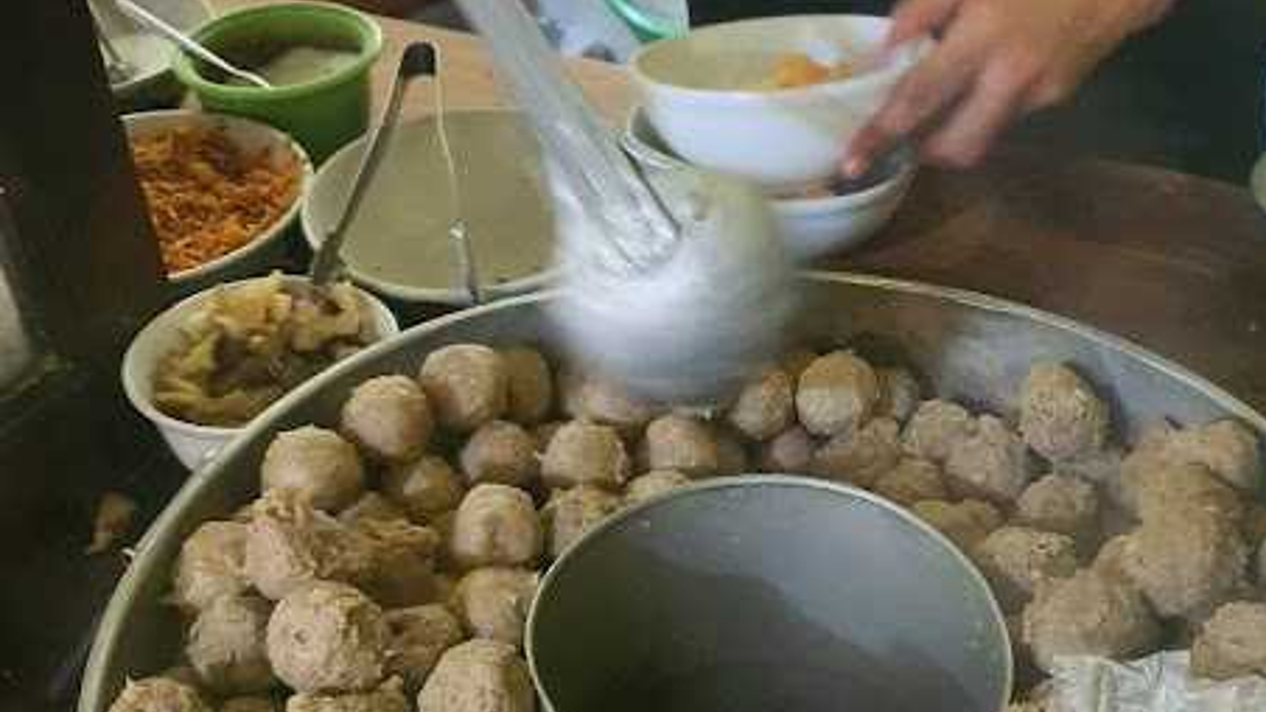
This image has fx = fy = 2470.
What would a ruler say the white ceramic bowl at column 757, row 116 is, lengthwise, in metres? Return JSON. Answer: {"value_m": 0.13}
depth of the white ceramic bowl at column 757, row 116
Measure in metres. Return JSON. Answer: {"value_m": 1.13}
